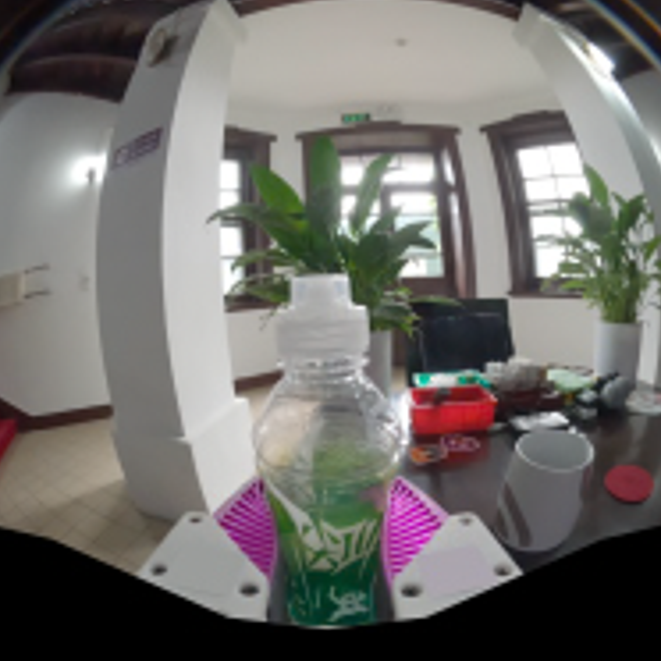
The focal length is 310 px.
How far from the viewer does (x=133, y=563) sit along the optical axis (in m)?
0.777

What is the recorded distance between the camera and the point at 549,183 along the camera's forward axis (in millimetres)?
2473

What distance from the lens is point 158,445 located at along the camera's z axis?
1.075 m

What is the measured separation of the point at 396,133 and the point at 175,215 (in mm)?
3053

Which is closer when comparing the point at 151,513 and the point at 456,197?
the point at 151,513

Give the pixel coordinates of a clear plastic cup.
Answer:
(556, 492)

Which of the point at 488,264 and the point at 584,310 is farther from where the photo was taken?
the point at 488,264

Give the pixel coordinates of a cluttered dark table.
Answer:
[659,520]

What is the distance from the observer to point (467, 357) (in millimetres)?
1056

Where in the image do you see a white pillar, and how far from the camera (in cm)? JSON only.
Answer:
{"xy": [172, 254], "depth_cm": 106.6}

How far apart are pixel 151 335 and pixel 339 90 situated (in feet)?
10.943

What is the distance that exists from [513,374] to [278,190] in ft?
1.942

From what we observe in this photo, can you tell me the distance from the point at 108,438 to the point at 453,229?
416.3 centimetres

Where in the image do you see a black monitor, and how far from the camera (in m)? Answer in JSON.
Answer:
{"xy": [463, 332], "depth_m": 1.062}

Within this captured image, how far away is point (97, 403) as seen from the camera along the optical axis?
241.7 centimetres

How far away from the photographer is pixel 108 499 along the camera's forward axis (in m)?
1.194

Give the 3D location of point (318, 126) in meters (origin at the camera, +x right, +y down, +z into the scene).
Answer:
(-0.152, -2.572, 3.275)

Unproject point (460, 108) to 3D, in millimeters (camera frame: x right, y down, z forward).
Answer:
(1597, -2782, 2818)

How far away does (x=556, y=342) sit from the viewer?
2.697 m

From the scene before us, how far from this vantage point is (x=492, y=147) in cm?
281.1
